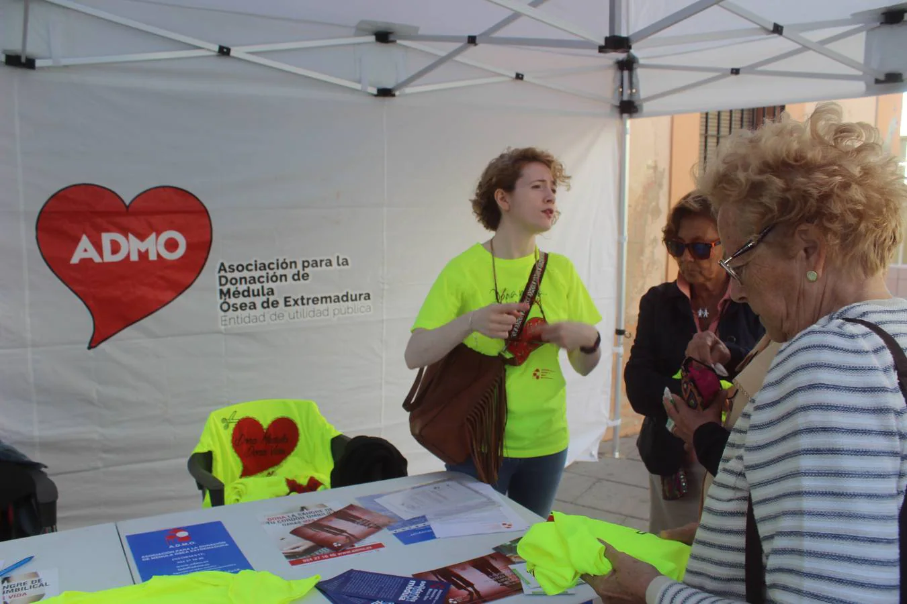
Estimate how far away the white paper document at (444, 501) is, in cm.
197.1
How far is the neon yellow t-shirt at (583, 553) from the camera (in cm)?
132.9
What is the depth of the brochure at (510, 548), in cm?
165.1
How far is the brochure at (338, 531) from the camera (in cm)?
174.2
